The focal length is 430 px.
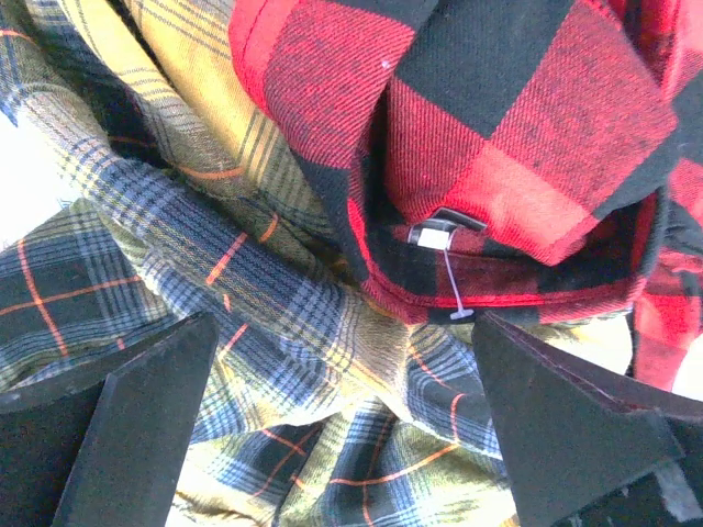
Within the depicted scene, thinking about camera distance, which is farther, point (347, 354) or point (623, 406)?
point (347, 354)

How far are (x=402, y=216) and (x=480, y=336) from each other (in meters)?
0.05

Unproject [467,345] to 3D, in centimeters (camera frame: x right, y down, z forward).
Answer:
(4.6, 3.1, 17.5)

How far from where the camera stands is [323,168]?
99mm

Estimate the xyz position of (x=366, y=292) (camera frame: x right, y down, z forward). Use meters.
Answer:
(0.004, 0.007, 0.129)

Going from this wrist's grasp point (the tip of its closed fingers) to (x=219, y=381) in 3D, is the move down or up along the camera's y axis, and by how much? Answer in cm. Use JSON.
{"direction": "down", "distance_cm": 3.0}

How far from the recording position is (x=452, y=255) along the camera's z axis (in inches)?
6.35

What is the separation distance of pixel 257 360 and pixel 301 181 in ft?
0.26

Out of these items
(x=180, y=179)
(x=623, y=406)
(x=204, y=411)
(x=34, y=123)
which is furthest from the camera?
(x=204, y=411)

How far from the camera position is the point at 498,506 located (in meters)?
0.21

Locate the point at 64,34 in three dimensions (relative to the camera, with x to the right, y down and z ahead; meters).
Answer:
(-0.088, -0.071, 0.128)

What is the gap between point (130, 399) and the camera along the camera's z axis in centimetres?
9.3

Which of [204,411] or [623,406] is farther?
[204,411]

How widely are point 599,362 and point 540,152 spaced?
0.13m

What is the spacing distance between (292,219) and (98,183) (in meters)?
0.06

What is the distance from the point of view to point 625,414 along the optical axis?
69 millimetres

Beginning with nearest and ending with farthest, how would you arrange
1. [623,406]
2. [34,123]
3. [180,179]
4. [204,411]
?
[623,406]
[34,123]
[180,179]
[204,411]

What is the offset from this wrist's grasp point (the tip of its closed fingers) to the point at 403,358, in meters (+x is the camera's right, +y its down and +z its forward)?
(0.022, 0.014, 0.006)

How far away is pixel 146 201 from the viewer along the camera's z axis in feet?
0.39

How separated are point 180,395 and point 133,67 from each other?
0.09 m

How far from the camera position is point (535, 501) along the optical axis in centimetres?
10.3

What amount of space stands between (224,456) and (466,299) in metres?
0.15

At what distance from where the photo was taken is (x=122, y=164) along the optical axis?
11.9 centimetres

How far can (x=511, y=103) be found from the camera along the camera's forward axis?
0.370 feet

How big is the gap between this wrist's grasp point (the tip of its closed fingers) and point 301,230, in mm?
37

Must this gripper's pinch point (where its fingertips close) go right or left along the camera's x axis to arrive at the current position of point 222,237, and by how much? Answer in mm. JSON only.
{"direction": "left", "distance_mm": 35}

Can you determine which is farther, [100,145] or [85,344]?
[85,344]
